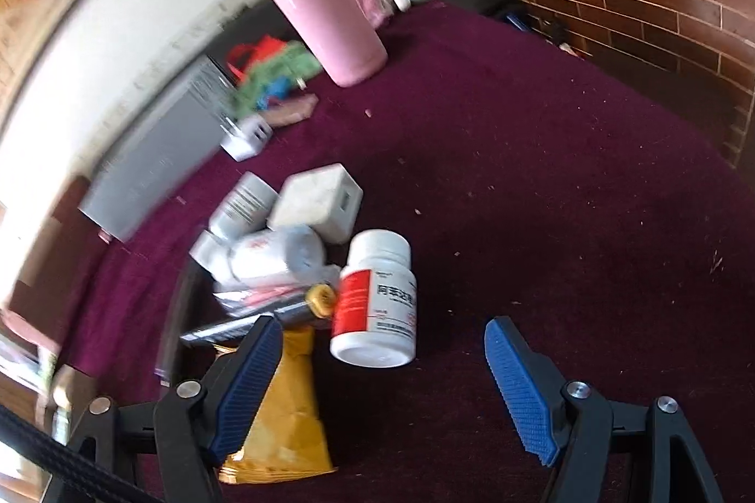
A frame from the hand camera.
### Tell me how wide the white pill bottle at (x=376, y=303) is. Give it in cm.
3

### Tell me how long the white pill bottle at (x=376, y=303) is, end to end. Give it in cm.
6

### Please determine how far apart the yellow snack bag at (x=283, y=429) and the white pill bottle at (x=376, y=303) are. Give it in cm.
7

